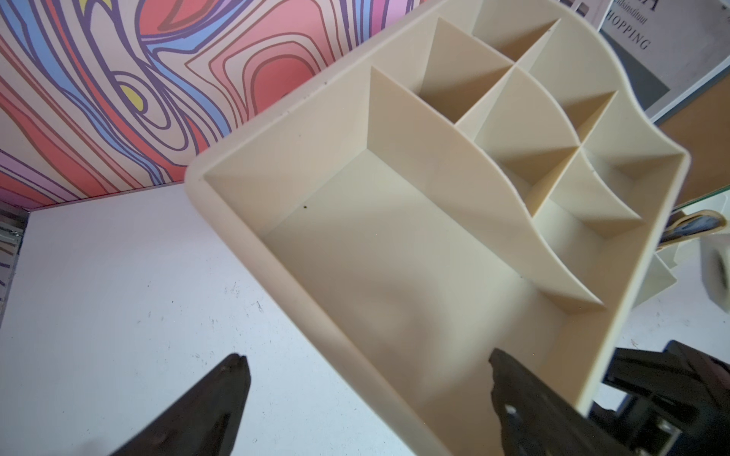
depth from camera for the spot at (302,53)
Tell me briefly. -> The spot at (302,53) is at a depth of 12.4 in.
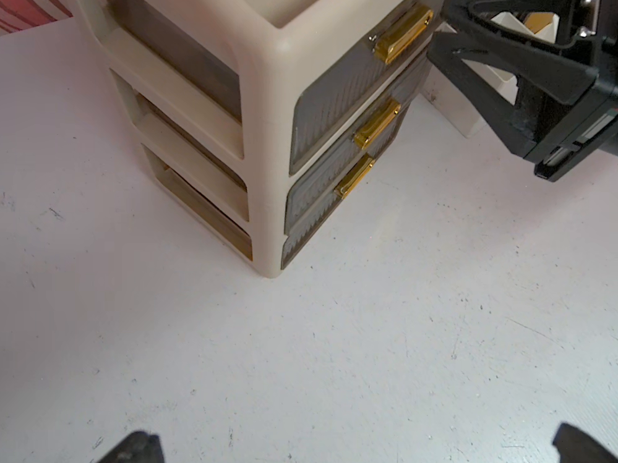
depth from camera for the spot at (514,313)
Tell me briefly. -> The spot at (514,313) is at a depth of 15.4 in.
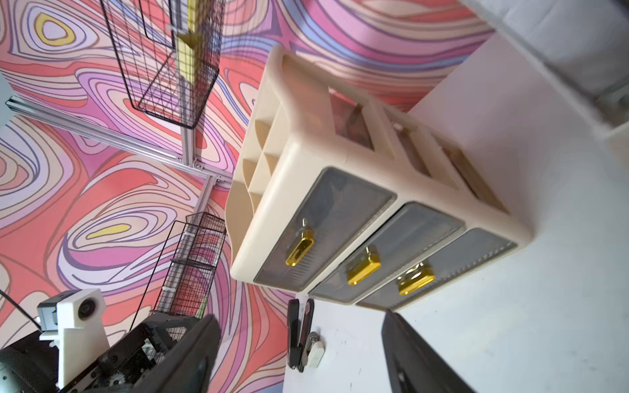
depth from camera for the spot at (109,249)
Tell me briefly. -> The spot at (109,249) is at a depth of 23.4 in.
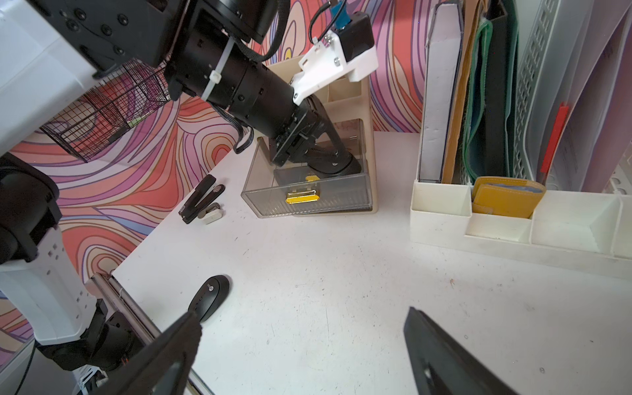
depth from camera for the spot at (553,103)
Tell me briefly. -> The spot at (553,103) is at a depth of 11.5 in.
